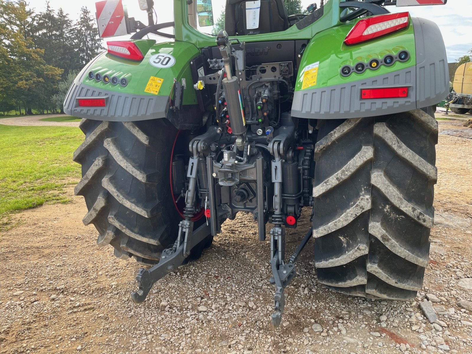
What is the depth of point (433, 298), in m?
2.482
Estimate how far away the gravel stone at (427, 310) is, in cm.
232.4
